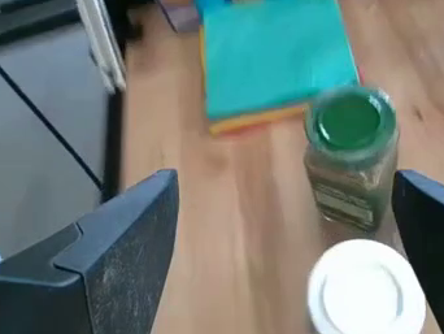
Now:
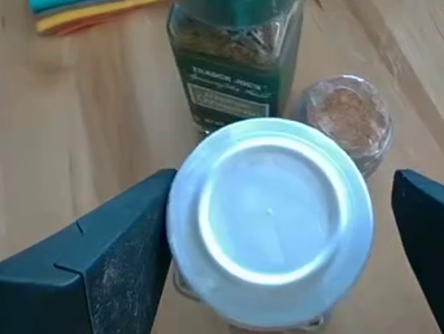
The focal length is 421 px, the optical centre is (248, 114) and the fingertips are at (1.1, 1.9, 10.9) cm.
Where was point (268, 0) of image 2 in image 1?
[370, 159]
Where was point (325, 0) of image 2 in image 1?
[426, 114]
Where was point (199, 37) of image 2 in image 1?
[324, 169]
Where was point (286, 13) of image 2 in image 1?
[383, 160]
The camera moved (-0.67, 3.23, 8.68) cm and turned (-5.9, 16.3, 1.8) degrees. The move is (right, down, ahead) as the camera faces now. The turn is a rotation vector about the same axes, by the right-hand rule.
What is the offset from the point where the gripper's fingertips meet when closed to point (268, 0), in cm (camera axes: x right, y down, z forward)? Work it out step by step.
Match in image 1: (370, 159)
Lens distortion: small
Corrected for the turn = (370, 159) rotated by (5.9, -16.3, -1.8) degrees = (247, 112)
Parallax in y = 112 - 0 = 112 px
Pixels from centre = 112 - 114 = -2 px
Depth = (focal length · move down - pixels from centre · move ahead) / parallax = (421 · 3.23 - (-2) · 8.68) / 112 = (1359.83 - (-17.36)) / 112 = 1377.19 / 112 = 12.3 cm
Right of the camera = (x - centre x) · depth / focal length = (268 - 248) · 12.3 / 421 = 0.6 cm
Down from the camera = (y - centre y) · depth / focal length = (0 - 114) · 12.3 / 421 = -3.3 cm
From the fingertips = (right, down, depth) - fingertips = (0.6, -3.3, 12.3) - (1.1, 1.9, 10.9) = (-0.5, -5.2, 1.4) cm
Between the fingers? no
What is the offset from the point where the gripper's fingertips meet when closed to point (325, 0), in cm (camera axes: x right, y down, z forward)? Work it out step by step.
Match in image 1: (426, 114)
Lens distortion: small
Corrected for the turn = (426, 114) rotated by (5.9, -16.3, -1.8) degrees = (297, 68)
Parallax in y = 68 - 0 = 68 px
Pixels from centre = 68 - 114 = -46 px
Depth = (focal length · move down - pixels from centre · move ahead) / parallax = (421 · 3.23 - (-46) · 8.68) / 68 = (1359.83 - (-399.28)) / 68 = 1759.11 / 68 = 25.9 cm
Right of the camera = (x - centre x) · depth / focal length = (325 - 248) · 25.9 / 421 = 4.7 cm
Down from the camera = (y - centre y) · depth / focal length = (0 - 114) · 25.9 / 421 = -7.0 cm
From the fingertips = (right, down, depth) - fingertips = (4.7, -7.0, 25.9) - (1.1, 1.9, 10.9) = (3.6, -8.9, 15.0) cm
Between the fingers? no
